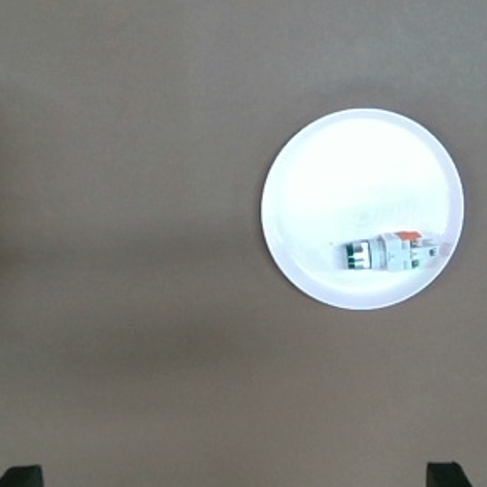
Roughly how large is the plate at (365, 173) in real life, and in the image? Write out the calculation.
Real size ≈ 18.5 cm
Edge pixels: (261, 209), (462, 209)
Size in the image = 462 - 261 = 201 px
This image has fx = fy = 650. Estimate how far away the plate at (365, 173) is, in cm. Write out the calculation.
Depth = focal length × real size / size in the image = 650 × 18.5 / 201 = 59.8 cm
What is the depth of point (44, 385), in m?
0.641
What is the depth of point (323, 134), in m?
0.592
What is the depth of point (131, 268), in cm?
62.1
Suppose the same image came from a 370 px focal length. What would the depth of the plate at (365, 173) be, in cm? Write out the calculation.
Depth = focal length × real size / size in the image = 370 × 18.5 / 201 = 34.1 cm
